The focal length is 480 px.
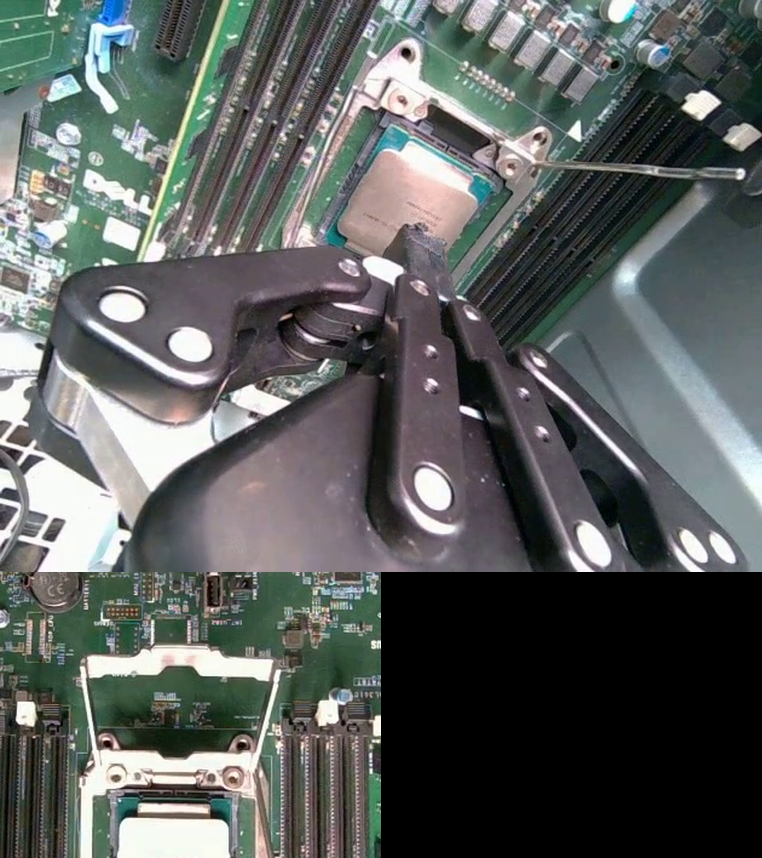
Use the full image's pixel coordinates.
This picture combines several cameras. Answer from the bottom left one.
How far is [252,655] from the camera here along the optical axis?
0.201 m

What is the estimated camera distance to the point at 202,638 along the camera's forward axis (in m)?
0.199

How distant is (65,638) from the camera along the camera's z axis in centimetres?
19.7

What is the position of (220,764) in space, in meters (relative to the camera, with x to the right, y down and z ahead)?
(0.011, 0.019, 0.189)

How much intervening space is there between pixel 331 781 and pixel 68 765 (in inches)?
4.17

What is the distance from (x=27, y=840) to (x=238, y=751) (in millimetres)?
92

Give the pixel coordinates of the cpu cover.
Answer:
(183, 664)

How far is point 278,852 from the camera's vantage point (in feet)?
0.655

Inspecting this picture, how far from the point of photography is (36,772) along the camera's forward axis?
19.2cm

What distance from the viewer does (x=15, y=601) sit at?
0.641 feet

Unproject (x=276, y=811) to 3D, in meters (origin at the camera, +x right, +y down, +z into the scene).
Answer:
(0.034, 0.038, 0.200)

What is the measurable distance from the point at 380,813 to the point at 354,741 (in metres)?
0.029

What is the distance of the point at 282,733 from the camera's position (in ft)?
0.655

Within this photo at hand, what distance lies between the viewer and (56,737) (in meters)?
0.190

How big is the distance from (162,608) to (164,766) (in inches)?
2.57
